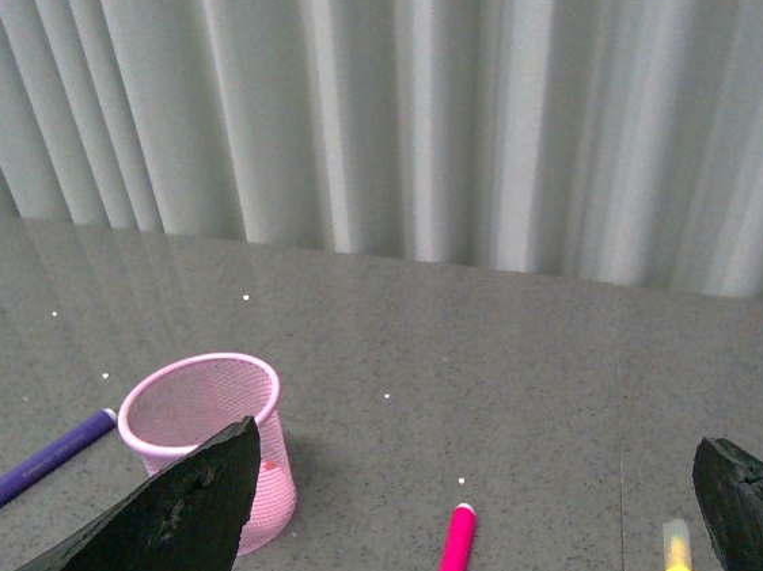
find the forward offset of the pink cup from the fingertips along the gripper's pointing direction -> 20.6 cm in the pointing direction.
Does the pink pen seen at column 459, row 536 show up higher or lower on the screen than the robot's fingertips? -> The pink pen seen at column 459, row 536 is lower in the photo.
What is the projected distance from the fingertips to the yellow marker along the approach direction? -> About 14.4 cm, forward only.
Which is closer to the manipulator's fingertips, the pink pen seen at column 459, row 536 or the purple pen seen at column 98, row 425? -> The pink pen is nearest.
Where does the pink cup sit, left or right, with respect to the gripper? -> It's left for the pink cup.
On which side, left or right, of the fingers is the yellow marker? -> Right, that's it.
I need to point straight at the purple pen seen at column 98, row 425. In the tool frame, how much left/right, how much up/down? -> Go 27.5 cm left and 21.1 cm down.
